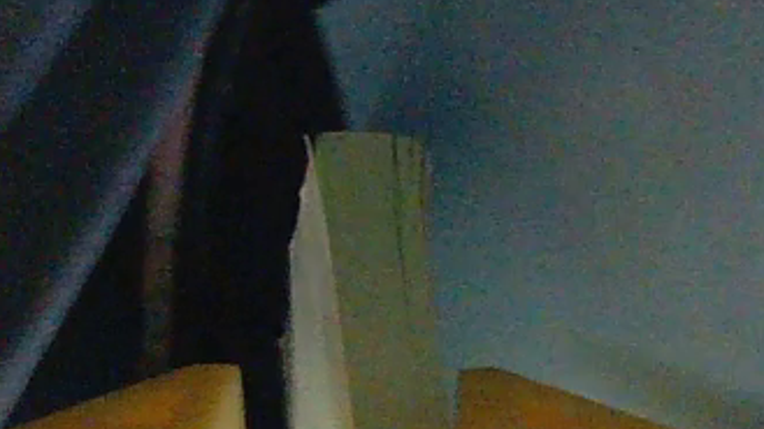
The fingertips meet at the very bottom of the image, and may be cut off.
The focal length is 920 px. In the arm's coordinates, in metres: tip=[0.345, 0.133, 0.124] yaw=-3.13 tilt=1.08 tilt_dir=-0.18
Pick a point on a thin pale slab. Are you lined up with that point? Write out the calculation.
Thin pale slab: pixel (365, 270)
Where the gripper would land if lowered straight down: (350, 409)
Offset right in the image ≈ -0.001 m
Offset up in the image ≈ 0.015 m
Image right, in the arm's axes = (cos(yaw), sin(yaw)) = (cos(-3.13), sin(-3.13)) = (-1.000, -0.012)
Image up, in the arm's axes = (-sin(yaw), cos(yaw)) = (0.012, -1.000)
Move = offset right * image right + offset up * image up = -0.001 * (-1.000, -0.012) + 0.015 * (0.012, -1.000) = (0.001, -0.015) m
Target = tip + move = (0.345, 0.133) + (0.001, -0.015) = (0.346, 0.118) m
Length of the move = sqrt(0.001^2 + (-0.015)^2) = 0.015 m
Lined up (within 0.02 m)? 0.015 < 0.02, so yes
